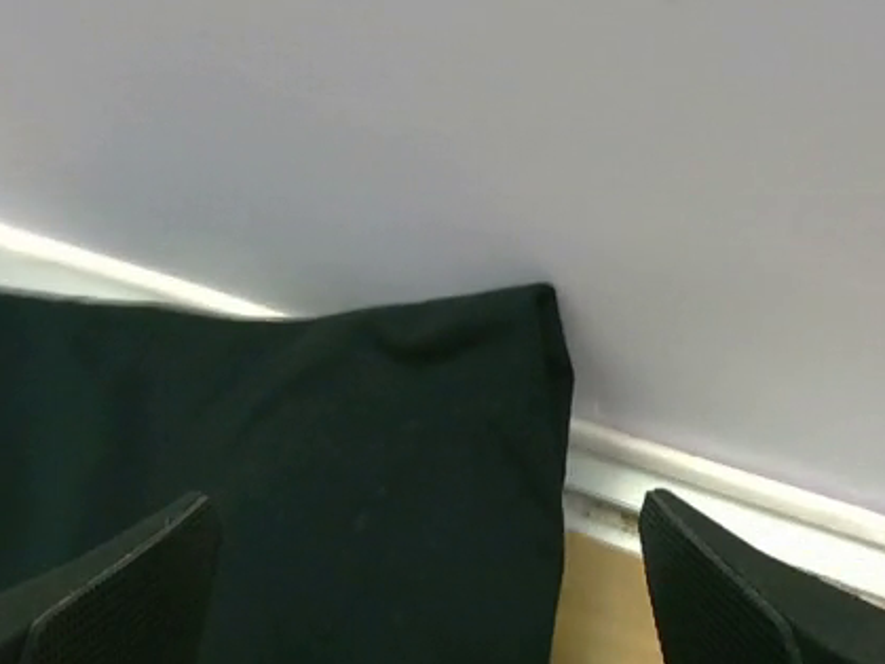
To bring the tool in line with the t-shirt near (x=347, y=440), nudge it left.
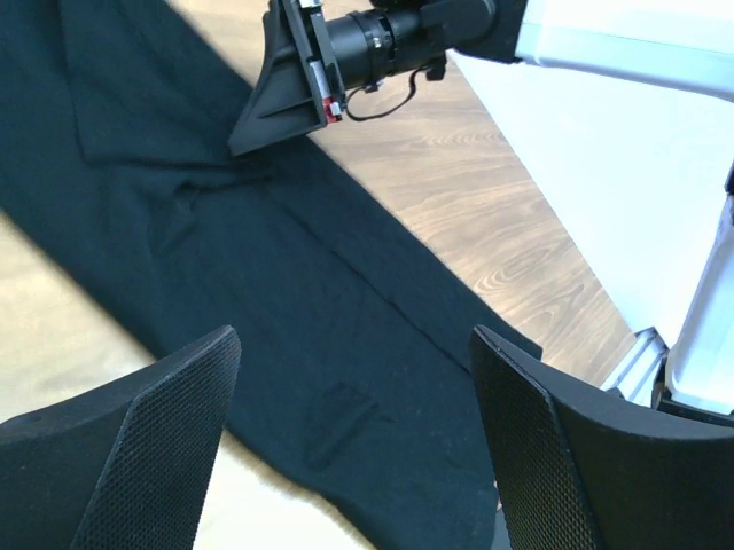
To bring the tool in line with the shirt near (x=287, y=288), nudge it left.
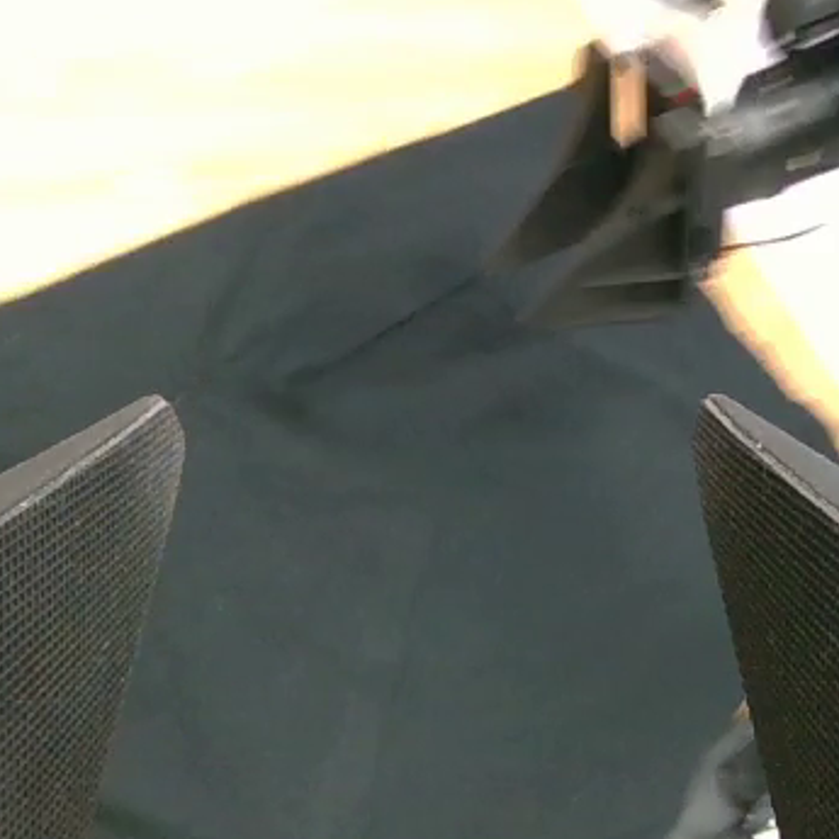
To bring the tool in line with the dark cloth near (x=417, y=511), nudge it left.
